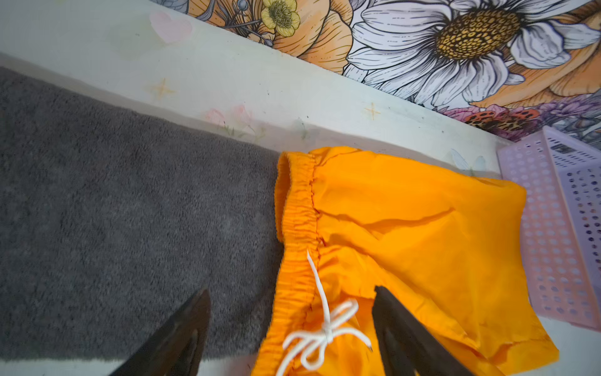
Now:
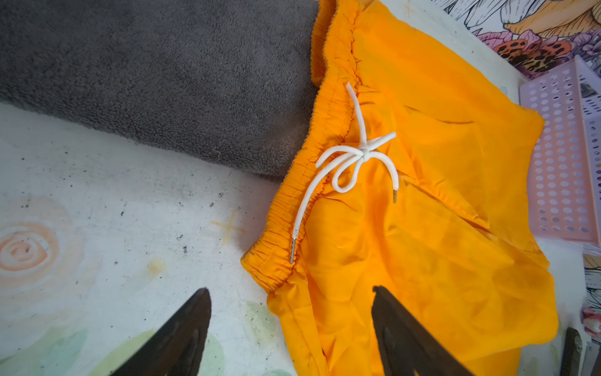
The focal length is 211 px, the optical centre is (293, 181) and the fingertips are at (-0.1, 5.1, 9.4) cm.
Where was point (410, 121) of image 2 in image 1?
[382, 243]
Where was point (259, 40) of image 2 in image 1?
[225, 213]
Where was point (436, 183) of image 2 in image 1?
[416, 309]
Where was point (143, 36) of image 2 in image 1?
[114, 250]
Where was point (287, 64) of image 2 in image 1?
[252, 228]
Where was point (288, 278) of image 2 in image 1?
out of view
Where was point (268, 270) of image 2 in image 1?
out of view
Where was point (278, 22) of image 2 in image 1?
[242, 189]
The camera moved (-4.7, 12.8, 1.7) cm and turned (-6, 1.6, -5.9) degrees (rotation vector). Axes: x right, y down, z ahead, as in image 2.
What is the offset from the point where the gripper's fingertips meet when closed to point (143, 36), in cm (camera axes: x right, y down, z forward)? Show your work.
Match in image 1: (114, 250)
Lens distortion: small, but non-square pixels can throw off triangulation
Estimated depth ≈ 16.9 cm
Right of the camera ≈ -12.0 cm
Down from the camera ≈ -10.9 cm
From the fingertips = (right, down, depth) − fingertips = (-12.0, -10.9, 16.9) − (-0.1, 5.1, 9.4) = (-11.9, -16.0, 7.5) cm
Is that point where the fingertips would close? no
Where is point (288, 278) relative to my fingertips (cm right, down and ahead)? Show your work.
Match in image 1: out of view, so can't triangulate
Estimated depth ≈ 17.2 cm
Right of the camera ≈ -0.4 cm
Down from the camera ≈ 7.3 cm
From the fingertips = (right, down, depth) − fingertips = (-0.4, 7.3, 17.2) − (-0.1, 5.1, 9.4) = (-0.3, 2.2, 7.8) cm
Is that point where the fingertips would close? no
